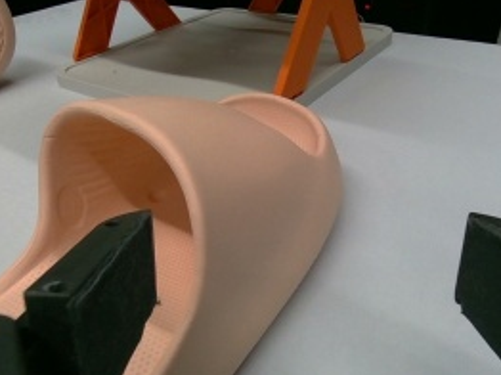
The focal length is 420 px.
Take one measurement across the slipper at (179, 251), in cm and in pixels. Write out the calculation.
Physical size ≈ 11.0 cm
Opposite edges: (41, 151), (272, 318)
Size in the image = √((272 − 41)² + (318 − 151)²) = 285 px
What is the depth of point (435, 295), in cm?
17.4
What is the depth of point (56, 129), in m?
0.16
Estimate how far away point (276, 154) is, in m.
0.17
